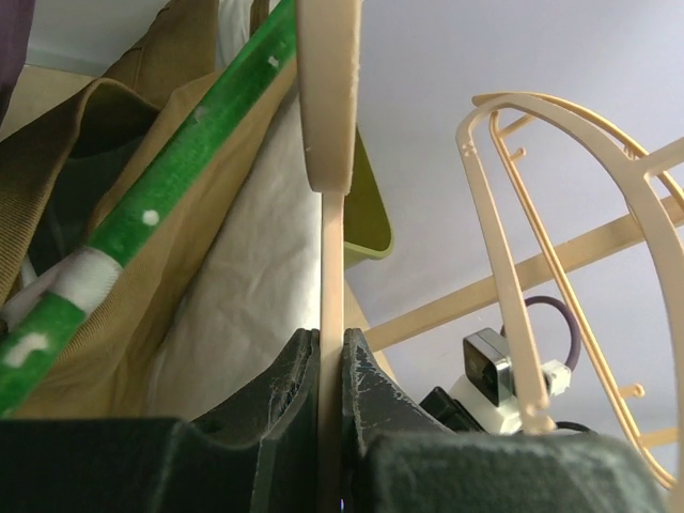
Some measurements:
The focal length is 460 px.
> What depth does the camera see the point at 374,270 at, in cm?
87.1 cm from the camera.
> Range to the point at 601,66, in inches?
Maybe 25.6 in.
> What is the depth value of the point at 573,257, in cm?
39.6 cm, roughly.
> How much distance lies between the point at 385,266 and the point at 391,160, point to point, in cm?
That's roughly 19.4 cm.
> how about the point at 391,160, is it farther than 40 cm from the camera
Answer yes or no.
Yes.
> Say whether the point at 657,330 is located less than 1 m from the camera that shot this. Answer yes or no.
Yes.
